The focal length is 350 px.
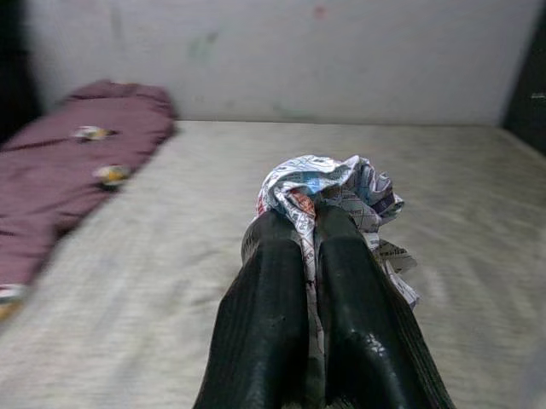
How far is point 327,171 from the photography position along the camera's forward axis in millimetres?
98

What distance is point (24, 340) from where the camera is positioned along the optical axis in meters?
0.55

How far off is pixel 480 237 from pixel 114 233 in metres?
0.80

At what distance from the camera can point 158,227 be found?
2.589 feet

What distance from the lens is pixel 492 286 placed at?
2.055ft

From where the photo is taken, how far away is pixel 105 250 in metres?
0.73

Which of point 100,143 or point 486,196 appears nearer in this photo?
point 486,196

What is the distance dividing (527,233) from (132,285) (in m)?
0.83

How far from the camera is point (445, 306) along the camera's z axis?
0.59m

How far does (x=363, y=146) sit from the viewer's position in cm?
116.6

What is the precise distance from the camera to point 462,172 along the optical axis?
3.254 feet

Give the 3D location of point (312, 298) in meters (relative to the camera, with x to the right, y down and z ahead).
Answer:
(0.009, 0.021, 0.075)

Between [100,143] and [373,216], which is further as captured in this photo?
[100,143]

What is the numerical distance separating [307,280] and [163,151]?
1140mm

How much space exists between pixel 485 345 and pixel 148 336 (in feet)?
1.69

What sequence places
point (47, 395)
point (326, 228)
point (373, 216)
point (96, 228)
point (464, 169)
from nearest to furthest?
point (326, 228), point (373, 216), point (47, 395), point (96, 228), point (464, 169)

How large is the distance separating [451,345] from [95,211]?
2.616 ft

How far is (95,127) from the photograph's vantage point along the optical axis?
1187 mm

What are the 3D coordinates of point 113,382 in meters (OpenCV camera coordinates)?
(-0.221, 0.250, 0.482)

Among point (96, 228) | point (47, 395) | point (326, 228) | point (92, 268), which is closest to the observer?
point (326, 228)

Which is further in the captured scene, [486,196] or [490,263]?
[486,196]

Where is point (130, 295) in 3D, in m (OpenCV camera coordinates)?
(-0.254, 0.166, 0.619)

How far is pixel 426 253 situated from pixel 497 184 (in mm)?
404
